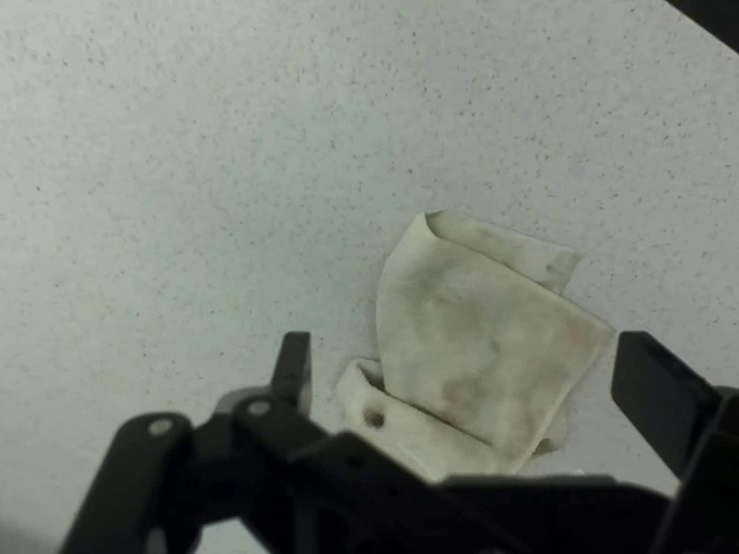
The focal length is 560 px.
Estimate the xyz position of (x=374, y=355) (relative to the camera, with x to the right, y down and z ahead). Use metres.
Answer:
(0.003, 0.055, 0.400)

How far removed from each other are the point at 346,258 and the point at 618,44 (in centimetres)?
19.7

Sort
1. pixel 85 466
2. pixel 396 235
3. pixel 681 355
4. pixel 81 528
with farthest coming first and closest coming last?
pixel 85 466 > pixel 681 355 > pixel 396 235 > pixel 81 528

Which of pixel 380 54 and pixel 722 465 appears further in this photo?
pixel 380 54

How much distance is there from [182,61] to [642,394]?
0.289m

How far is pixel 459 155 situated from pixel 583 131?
0.072 meters

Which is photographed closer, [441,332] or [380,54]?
[380,54]

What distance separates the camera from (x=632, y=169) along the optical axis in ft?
1.122

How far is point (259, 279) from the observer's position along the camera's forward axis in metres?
0.375

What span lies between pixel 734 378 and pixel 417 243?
25.4cm

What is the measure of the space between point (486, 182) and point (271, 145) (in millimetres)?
132

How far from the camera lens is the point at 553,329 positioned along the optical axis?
1.230ft

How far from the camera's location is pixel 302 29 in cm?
31.1

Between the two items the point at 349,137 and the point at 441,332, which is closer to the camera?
the point at 349,137

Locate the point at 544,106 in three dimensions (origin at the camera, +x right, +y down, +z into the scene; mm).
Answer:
(100, -98, 327)

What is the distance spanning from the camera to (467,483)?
0.314 feet

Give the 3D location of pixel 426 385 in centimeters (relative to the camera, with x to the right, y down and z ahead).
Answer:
(3.9, 7.4, 38.6)

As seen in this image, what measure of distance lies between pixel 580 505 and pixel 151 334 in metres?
0.358

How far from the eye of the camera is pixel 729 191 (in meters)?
0.347

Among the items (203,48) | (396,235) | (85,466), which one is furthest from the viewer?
(85,466)

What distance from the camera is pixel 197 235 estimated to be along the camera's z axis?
362mm

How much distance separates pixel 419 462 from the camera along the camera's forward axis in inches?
16.66

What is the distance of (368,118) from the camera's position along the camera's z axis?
1.085ft
